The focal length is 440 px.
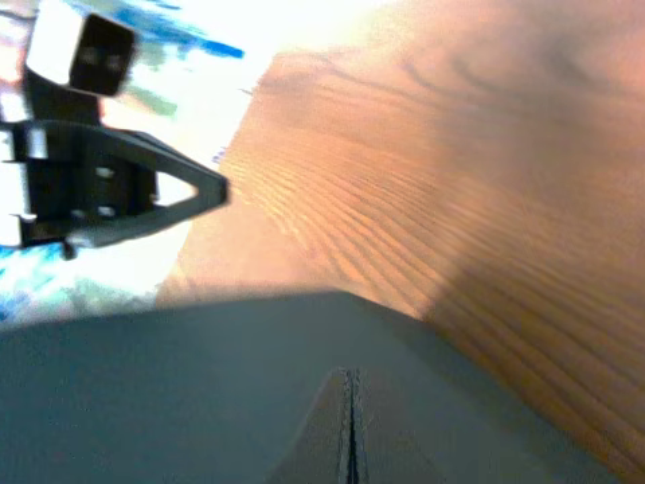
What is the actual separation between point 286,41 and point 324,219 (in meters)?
0.52

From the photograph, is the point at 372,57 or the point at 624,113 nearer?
the point at 624,113

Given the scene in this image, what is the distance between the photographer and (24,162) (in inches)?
9.08

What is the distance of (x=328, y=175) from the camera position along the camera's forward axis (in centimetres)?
54.8

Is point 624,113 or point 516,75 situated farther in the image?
point 516,75

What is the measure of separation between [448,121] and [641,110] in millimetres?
167

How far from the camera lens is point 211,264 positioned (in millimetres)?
780

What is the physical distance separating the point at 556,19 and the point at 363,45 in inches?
12.02

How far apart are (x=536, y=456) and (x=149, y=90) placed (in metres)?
1.13

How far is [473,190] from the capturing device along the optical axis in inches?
13.63

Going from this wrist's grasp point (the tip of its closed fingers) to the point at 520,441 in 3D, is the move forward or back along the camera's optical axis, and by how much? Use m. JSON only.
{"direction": "forward", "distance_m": 0.122}

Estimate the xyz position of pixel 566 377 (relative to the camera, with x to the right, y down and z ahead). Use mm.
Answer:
(141, 78, 244)

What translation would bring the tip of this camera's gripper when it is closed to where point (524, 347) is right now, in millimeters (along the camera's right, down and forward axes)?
(124, 33, 175)

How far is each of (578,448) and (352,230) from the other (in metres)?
0.29

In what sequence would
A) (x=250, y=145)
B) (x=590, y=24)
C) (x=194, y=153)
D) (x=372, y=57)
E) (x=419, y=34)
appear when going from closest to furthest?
1. (x=590, y=24)
2. (x=419, y=34)
3. (x=372, y=57)
4. (x=250, y=145)
5. (x=194, y=153)

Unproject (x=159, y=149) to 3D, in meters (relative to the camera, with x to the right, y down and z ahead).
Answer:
(-0.090, -0.051, 0.246)

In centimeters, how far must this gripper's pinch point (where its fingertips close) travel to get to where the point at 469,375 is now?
20.8

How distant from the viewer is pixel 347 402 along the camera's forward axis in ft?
0.25

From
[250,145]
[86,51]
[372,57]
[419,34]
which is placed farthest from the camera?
[250,145]

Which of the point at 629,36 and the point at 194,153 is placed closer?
the point at 629,36

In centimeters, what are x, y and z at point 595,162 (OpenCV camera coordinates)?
(17.7, -5.2, 27.1)

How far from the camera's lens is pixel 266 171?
0.72m

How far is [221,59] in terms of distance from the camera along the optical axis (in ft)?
3.70

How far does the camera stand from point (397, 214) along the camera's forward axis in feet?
1.36

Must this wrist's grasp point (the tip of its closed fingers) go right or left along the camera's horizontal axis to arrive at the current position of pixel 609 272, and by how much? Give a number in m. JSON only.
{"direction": "right", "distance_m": 0.162}

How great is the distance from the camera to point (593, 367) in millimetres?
234

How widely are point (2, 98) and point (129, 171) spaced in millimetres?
98
